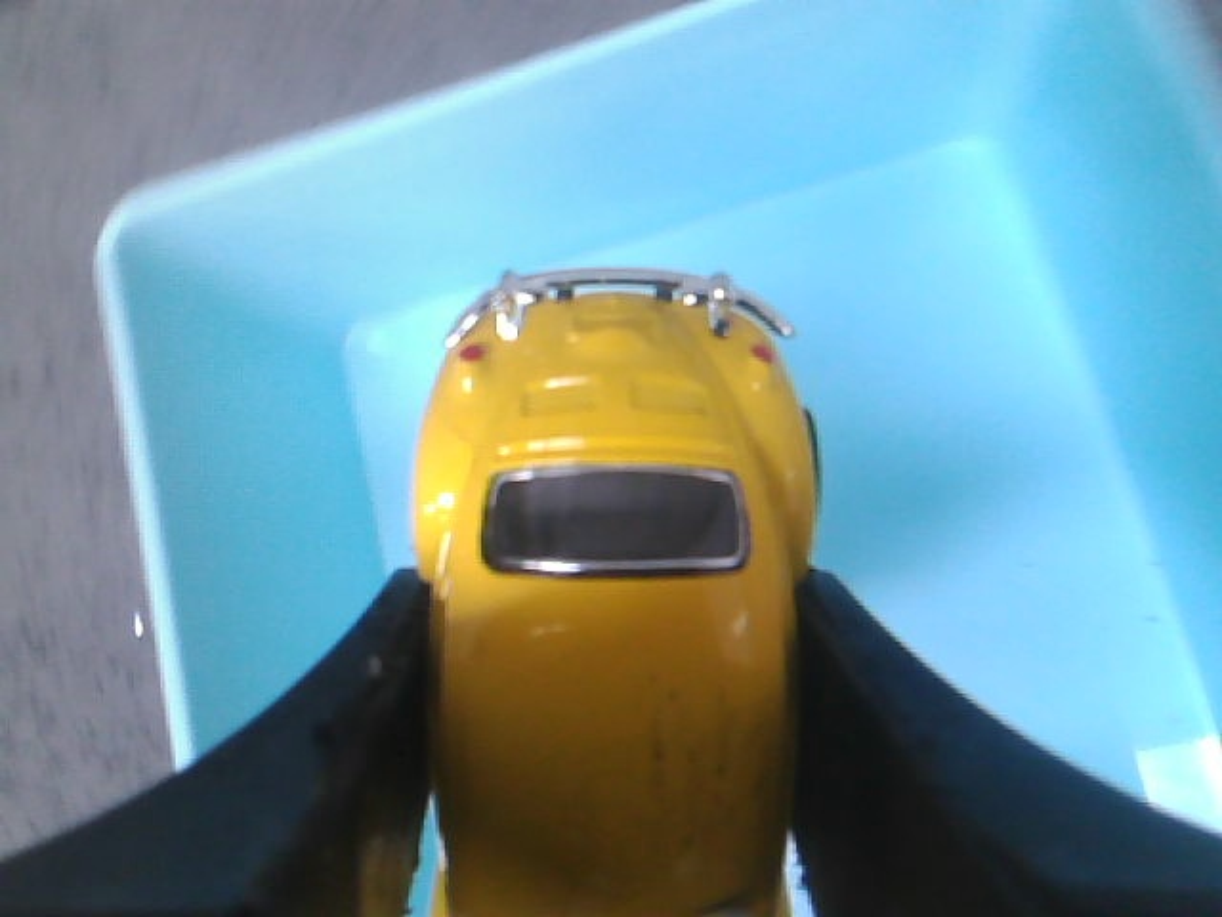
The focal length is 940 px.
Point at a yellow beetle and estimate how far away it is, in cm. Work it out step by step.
Location: (617, 463)
Endpoints: (434, 593), (791, 593)
Span in pixels = 791 − 434 = 357 px
True span ≈ 3.7 cm
Depth = focal length × true span ÷ span in pixels = 940 × 3.7 ÷ 357 = 9.7 cm
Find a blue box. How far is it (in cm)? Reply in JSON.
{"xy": [969, 190], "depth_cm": 27.1}
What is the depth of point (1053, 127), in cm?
23.6
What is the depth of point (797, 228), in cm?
28.0
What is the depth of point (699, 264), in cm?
28.4
